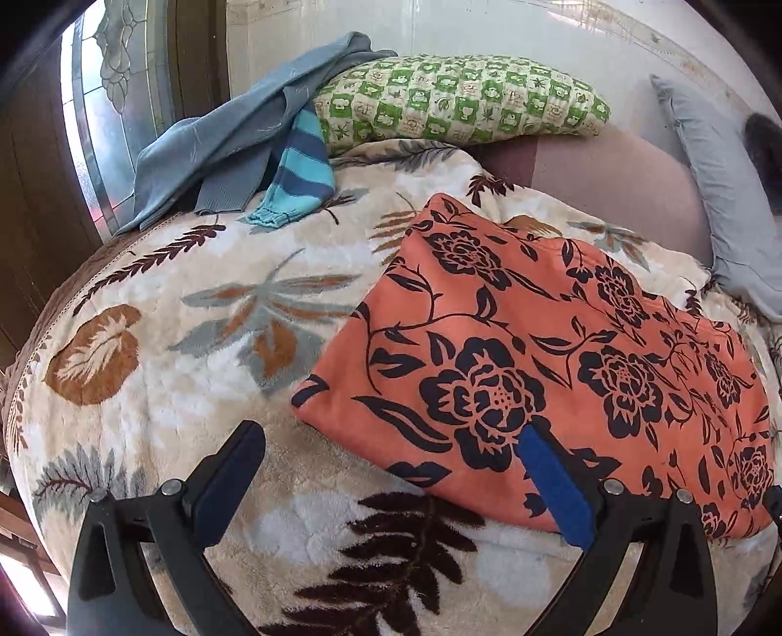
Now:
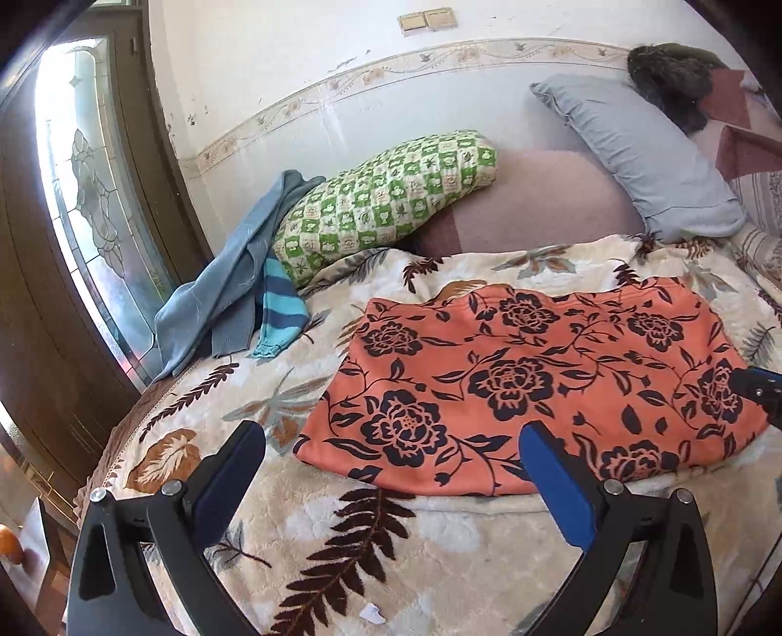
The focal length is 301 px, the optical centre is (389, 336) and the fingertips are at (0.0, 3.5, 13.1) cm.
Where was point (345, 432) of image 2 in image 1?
[393, 388]
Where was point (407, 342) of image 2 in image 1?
[491, 269]
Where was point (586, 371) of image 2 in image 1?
[685, 402]
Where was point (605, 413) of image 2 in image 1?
[690, 459]
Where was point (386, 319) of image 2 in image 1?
[458, 225]
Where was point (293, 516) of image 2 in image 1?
[274, 516]
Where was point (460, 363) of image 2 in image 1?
[563, 328]
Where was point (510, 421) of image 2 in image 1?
[623, 441]
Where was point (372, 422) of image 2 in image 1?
[439, 380]
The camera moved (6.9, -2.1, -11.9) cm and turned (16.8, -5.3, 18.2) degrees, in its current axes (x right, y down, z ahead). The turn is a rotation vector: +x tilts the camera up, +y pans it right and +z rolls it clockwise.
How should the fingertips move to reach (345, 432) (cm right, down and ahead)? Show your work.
Same point in image 1: (393, 388)
Lens distortion: small
Corrected for the turn = (393, 388) rotated by (-16.8, 5.3, -18.2) degrees = (455, 477)
Shift in x = 455 - 345 = 110 px
Pixels from centre = 455 - 389 = 66 px
Depth = (focal length · move right - pixels from centre · move ahead) / shift = (301 · 6.9 - 66 · (-11.9)) / 110 = (2076.9 - (-785.4)) / 110 = 2862.3 / 110 = 26.0 cm
Right of the camera ≈ -4.0 cm
Down from the camera ≈ 8.6 cm
From the fingertips = (right, down, depth) - fingertips = (-4.0, 8.6, 26.0) - (0.0, 3.5, 13.1) = (-4.0, 5.1, 12.9) cm
Between the fingers? no
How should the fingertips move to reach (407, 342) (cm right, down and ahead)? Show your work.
Same point in image 1: (491, 269)
Lens distortion: small
Corrected for the turn = (491, 269) rotated by (-16.8, 5.3, -18.2) degrees = (506, 324)
Shift in x = 506 - 407 = 99 px
Pixels from centre = 506 - 389 = 117 px
Depth = (focal length · move right - pixels from centre · move ahead) / shift = (301 · 6.9 - 117 · (-11.9)) / 99 = (2076.9 - (-1392.3)) / 99 = 3469.2 / 99 = 35.0 cm
Right of the camera = (x - centre x) · depth / focal length = (407 - 389) · 35.0 / 301 = 2.1 cm
Down from the camera = (y - centre y) · depth / focal length = (342 - 336) · 35.0 / 301 = 0.7 cm
From the fingertips = (right, down, depth) - fingertips = (2.1, 0.7, 35.0) - (0.0, 3.5, 13.1) = (2.1, -2.8, 21.9) cm
Between the fingers? no
